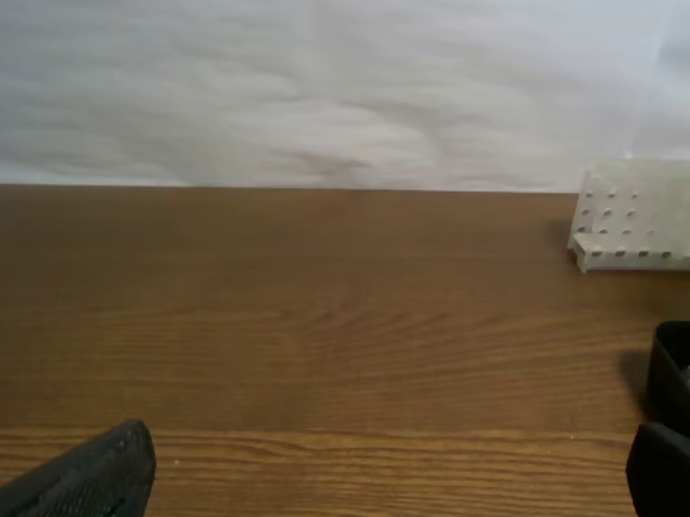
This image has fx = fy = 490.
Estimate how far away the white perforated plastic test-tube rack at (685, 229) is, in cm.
45.8
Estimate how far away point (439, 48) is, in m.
0.540
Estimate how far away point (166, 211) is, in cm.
57.2
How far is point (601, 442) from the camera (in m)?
0.300
